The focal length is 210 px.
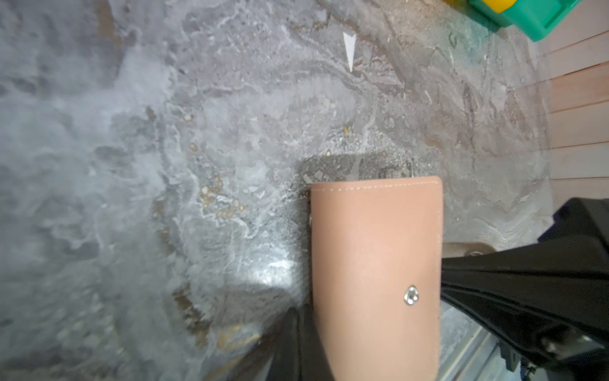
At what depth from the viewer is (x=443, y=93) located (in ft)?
0.578

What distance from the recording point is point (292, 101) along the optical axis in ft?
0.321

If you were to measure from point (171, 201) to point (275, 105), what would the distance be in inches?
2.16

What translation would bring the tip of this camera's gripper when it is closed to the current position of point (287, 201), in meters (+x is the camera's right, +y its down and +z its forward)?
(-0.004, -0.049, 0.002)

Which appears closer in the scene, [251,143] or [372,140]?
[251,143]

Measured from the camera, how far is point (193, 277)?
7.7 centimetres

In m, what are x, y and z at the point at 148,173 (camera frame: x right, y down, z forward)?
(-0.048, -0.007, 0.070)

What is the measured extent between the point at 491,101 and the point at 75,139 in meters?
0.338

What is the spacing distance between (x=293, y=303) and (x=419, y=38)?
7.37 inches

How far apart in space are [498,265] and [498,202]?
0.186 metres

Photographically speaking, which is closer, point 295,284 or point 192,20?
point 192,20

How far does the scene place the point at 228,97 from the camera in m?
0.083

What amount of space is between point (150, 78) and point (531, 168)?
47.8cm

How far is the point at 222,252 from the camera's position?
0.269 feet

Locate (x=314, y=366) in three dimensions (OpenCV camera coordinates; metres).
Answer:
(0.005, 0.047, 0.063)

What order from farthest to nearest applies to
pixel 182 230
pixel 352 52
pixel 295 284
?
pixel 352 52, pixel 295 284, pixel 182 230

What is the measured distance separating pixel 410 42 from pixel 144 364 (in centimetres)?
21.5

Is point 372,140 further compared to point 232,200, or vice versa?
point 372,140

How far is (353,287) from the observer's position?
8.9cm

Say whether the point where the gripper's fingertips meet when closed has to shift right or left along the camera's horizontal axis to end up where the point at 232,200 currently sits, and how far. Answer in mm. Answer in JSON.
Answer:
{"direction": "left", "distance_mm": 25}

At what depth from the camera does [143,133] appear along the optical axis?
6.9cm

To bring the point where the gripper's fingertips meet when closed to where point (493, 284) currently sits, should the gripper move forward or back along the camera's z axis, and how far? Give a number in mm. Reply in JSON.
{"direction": "forward", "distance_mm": 18}

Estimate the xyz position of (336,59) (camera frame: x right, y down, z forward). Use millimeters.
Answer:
(20, -67, 112)

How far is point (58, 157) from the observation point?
0.193 ft

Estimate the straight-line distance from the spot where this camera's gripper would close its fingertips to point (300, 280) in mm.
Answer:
16

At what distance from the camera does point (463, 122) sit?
19.6 cm

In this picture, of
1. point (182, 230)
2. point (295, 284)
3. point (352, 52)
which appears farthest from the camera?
point (352, 52)
